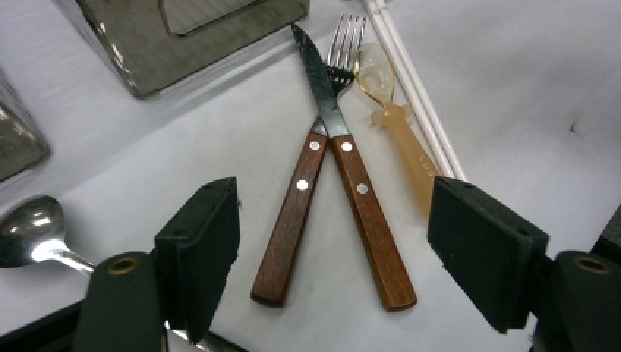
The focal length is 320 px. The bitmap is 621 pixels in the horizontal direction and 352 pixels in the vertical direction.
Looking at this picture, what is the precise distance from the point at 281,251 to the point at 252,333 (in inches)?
1.52

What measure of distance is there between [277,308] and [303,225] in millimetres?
42

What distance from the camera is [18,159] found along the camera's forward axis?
0.17m

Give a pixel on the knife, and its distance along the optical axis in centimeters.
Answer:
(350, 169), 17.6 centimeters

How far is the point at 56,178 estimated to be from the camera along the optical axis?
17.4cm

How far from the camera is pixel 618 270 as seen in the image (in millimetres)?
61

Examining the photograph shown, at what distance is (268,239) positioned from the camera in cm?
16.6

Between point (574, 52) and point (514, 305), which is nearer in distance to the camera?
point (514, 305)

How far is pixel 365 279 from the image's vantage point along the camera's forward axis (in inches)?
6.26

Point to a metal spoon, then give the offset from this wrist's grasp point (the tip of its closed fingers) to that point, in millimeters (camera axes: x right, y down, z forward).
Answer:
[34,232], offset (-137, 19, 33)

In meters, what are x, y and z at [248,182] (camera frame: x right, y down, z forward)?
(-0.035, 0.004, 0.181)

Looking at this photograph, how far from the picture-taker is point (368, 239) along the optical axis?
158 mm

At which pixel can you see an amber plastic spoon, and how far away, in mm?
(402,140), 188 mm

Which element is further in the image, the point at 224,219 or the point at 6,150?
the point at 6,150

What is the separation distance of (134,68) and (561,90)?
295 mm

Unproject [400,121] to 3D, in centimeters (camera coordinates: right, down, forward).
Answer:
(5.6, -3.4, 19.6)

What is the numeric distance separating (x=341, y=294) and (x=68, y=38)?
255 mm

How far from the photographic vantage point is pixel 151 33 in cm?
17.4

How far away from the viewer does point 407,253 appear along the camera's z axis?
0.17 meters

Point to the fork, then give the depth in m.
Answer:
[306, 169], 0.176 m

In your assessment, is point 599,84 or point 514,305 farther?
point 599,84
